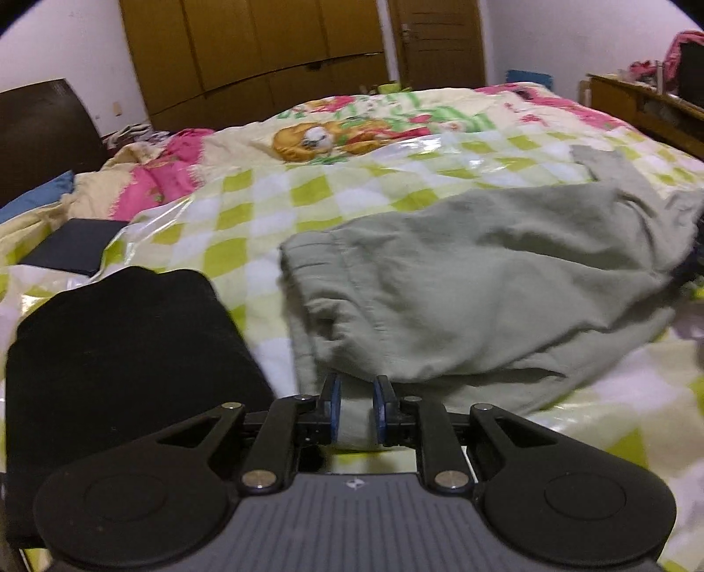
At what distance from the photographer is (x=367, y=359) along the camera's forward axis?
6.76 inches

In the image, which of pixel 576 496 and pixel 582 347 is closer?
pixel 576 496

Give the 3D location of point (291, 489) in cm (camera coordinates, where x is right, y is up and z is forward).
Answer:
(-1.2, -3.7, 5.7)

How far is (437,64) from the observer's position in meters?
2.311

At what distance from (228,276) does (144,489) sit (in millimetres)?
291

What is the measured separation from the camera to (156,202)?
1.875ft

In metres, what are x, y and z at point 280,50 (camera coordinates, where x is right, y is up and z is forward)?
(-0.479, 1.659, 1.624)

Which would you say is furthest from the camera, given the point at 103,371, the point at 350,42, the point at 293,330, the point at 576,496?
the point at 350,42

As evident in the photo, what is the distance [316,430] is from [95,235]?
0.605m

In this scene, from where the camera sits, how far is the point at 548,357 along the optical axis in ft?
0.591

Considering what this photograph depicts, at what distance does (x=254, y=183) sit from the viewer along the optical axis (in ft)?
1.593

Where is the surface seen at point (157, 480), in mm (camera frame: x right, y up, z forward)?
(-41, -36, 51)

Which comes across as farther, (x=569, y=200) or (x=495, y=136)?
(x=495, y=136)

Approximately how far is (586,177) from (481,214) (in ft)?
1.018

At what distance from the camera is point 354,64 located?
1.814 meters

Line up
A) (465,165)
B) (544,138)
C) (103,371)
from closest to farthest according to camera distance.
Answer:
(103,371), (465,165), (544,138)

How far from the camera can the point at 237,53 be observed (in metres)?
1.560

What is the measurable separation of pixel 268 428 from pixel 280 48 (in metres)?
2.339

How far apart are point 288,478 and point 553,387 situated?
0.176m

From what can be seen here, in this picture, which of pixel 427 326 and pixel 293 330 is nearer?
pixel 427 326

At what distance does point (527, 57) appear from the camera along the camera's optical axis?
1890mm

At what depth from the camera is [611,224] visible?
0.777ft

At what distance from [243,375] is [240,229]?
9.85 inches
